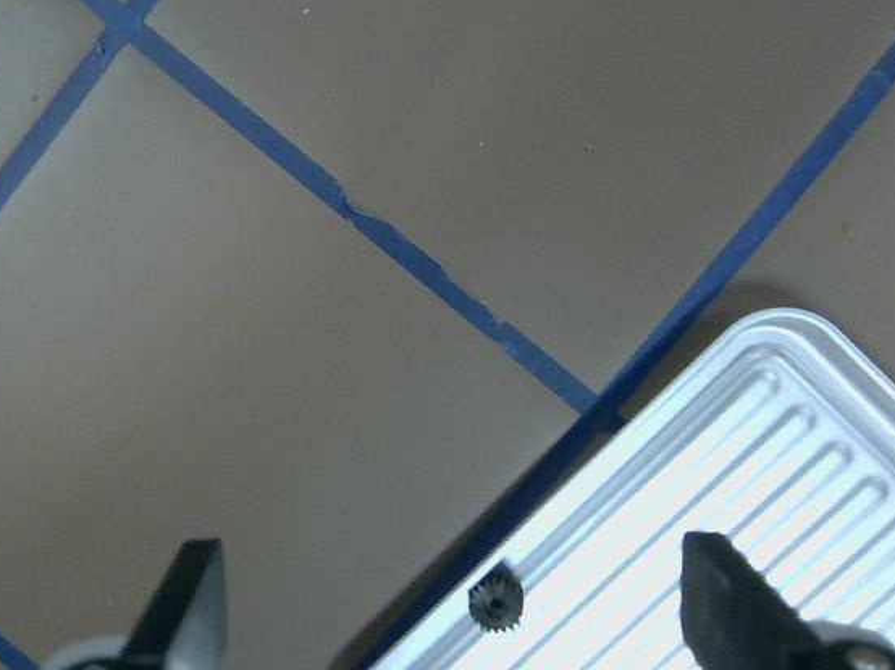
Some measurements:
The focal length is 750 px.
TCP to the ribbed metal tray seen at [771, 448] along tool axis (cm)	12.9
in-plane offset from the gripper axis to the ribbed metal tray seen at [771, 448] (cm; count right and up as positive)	[13.4, -2.1]
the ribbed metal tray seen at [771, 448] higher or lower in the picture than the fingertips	higher
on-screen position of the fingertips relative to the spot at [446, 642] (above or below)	above
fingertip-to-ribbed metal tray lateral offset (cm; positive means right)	13.4
